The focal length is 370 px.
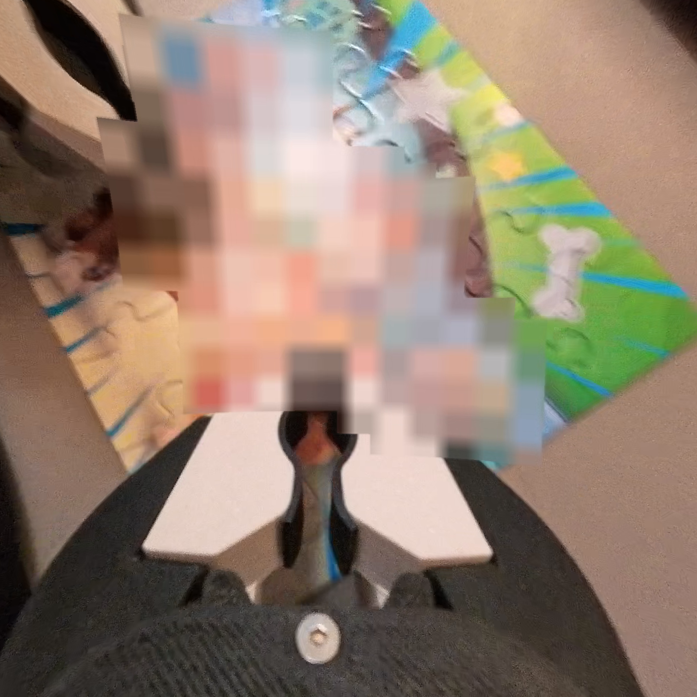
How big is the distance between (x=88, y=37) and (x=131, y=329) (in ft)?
0.335

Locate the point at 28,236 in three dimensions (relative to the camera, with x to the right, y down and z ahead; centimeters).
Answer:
(-15.1, -5.0, 16.8)

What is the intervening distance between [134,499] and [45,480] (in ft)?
0.363

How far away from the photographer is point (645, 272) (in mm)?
173

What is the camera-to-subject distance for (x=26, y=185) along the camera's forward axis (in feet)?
0.574

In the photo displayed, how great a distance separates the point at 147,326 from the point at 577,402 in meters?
0.183

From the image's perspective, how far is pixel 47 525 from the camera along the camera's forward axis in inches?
5.22

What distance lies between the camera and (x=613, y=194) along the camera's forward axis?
184 millimetres

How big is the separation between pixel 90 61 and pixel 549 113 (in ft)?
0.642

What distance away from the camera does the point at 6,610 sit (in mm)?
122

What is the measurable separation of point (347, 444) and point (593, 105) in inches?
8.05

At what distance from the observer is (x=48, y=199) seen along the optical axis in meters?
0.173

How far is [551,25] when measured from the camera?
0.210 metres

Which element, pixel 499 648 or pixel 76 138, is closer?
pixel 499 648

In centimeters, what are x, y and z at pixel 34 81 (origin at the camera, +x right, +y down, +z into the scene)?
(-9.7, -8.1, 11.5)

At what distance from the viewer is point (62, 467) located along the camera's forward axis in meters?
0.139

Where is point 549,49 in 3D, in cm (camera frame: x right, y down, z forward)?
(9.5, -14.3, 20.5)

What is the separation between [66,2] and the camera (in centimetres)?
12.4
